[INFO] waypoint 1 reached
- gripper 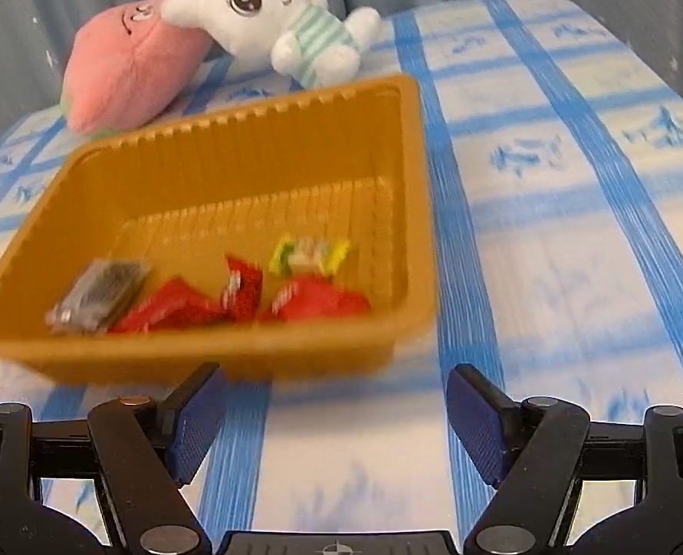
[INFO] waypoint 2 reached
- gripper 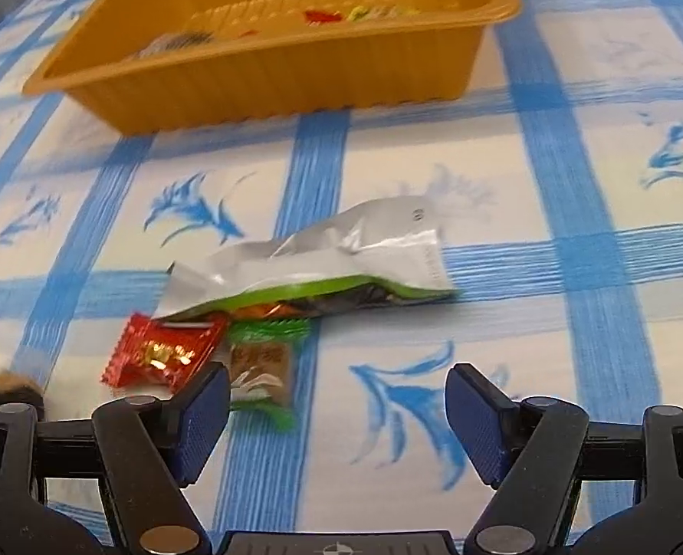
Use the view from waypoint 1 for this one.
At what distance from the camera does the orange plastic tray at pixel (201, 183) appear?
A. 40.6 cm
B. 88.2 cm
A. 40.6 cm

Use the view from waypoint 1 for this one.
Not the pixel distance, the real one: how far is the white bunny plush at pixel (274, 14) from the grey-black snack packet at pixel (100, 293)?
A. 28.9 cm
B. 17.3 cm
A. 28.9 cm

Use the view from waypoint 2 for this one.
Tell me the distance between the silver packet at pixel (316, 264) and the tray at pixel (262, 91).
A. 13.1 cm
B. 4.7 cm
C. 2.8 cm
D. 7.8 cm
A. 13.1 cm

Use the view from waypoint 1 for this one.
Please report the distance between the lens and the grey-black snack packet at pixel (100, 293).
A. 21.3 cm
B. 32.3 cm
B. 32.3 cm

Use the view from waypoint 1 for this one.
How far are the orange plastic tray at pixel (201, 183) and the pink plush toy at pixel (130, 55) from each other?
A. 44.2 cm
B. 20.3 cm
B. 20.3 cm

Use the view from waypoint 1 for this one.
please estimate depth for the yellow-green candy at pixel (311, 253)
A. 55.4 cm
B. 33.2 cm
B. 33.2 cm

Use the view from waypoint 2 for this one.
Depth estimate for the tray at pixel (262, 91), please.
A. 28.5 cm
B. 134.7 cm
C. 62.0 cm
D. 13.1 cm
A. 28.5 cm

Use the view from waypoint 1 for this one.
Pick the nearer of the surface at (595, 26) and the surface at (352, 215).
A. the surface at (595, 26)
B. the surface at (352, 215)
B. the surface at (352, 215)

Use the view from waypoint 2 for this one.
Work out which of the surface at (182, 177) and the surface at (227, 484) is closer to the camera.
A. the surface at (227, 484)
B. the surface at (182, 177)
A. the surface at (227, 484)

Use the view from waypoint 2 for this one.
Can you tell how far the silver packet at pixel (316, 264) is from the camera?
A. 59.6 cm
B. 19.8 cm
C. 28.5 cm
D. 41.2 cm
B. 19.8 cm

